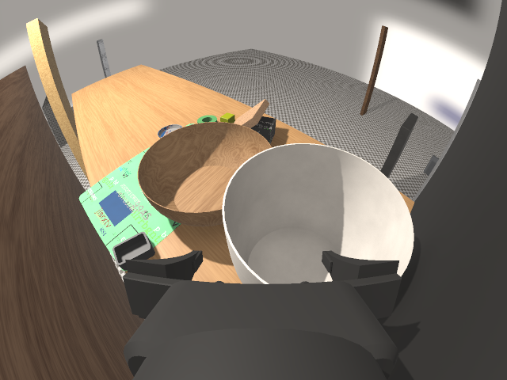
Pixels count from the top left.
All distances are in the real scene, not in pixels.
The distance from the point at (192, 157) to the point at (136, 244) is 0.237 m.
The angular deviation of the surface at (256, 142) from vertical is 9 deg.
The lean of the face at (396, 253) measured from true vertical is 2 deg.
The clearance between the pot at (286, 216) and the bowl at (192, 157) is 0.010 m.
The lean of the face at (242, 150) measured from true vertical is 31 deg.
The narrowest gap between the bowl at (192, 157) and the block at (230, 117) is 0.145 m.
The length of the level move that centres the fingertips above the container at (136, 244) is 0.234 m.
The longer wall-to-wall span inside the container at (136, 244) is 0.064 m.
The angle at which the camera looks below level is 47 deg.
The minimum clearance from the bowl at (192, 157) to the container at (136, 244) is 0.049 m.
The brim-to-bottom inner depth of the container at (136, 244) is 0.019 m.
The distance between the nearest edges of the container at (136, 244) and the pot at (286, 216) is 0.156 m.
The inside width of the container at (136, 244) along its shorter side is 0.036 m.
